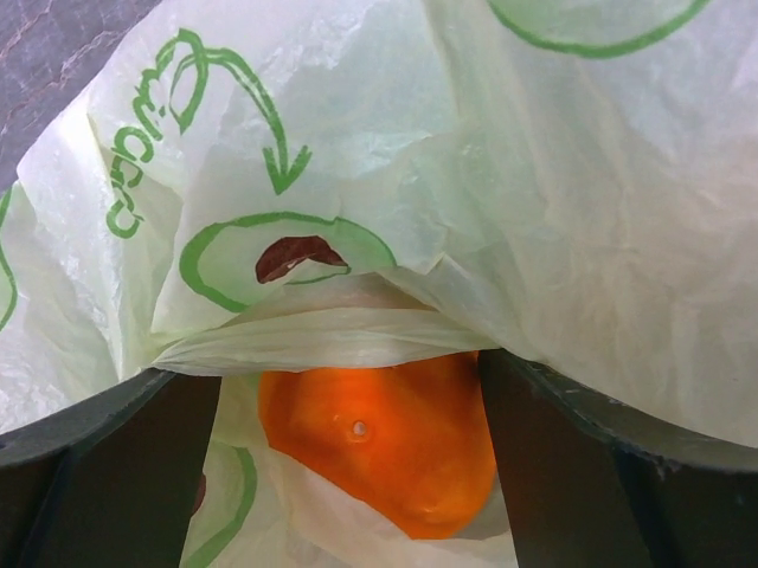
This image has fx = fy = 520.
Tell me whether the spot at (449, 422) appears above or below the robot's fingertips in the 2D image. Below
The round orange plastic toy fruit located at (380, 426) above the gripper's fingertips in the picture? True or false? False
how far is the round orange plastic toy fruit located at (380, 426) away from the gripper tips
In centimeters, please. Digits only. 2.6
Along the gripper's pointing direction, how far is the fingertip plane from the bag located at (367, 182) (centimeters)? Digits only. 1.1
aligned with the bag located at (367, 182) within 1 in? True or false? False
